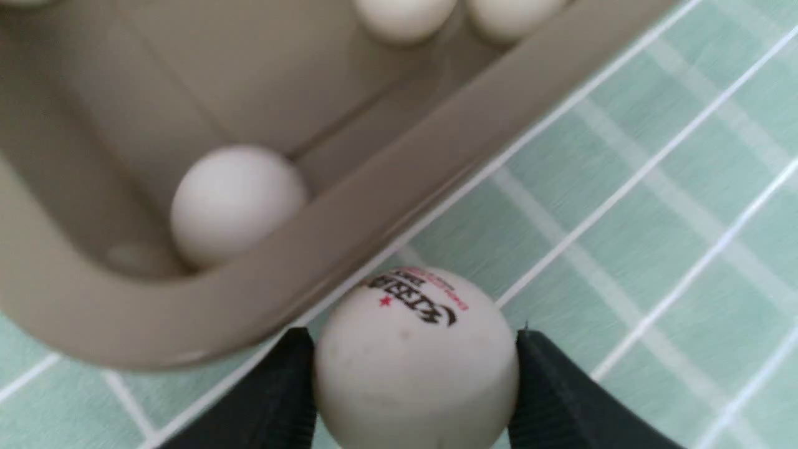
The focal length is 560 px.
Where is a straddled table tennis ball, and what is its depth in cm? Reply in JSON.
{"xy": [416, 359], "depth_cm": 9.5}
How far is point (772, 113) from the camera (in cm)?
23.3
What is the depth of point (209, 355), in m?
0.089
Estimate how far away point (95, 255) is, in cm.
9.2
